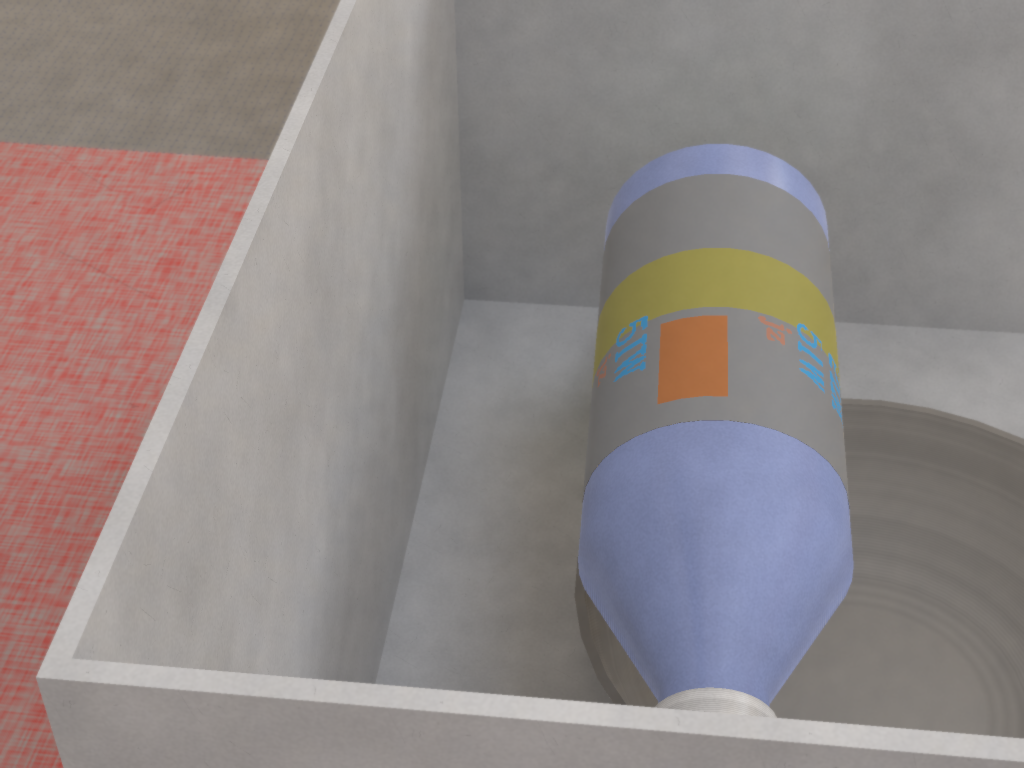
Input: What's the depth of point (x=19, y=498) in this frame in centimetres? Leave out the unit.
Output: 58.2
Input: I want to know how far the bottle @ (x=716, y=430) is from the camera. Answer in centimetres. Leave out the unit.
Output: 38.2
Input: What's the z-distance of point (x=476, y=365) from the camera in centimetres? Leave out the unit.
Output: 63.7
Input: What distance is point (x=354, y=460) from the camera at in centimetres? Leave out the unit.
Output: 44.7
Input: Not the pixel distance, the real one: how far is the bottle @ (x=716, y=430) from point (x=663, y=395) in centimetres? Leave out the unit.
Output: 2.0
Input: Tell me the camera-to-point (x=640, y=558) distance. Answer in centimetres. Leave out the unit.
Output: 37.4
